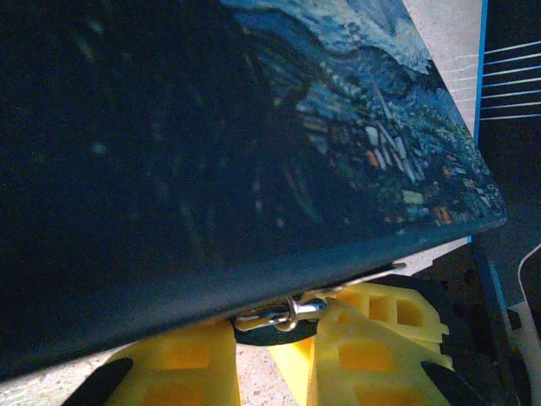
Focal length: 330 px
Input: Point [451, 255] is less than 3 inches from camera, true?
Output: no
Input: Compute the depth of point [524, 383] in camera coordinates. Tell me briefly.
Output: 4.9 inches, roughly.
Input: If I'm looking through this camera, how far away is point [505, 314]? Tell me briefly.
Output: Approximately 5.4 inches.
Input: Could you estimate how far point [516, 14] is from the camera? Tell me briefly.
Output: Somewhere near 20.7 inches.
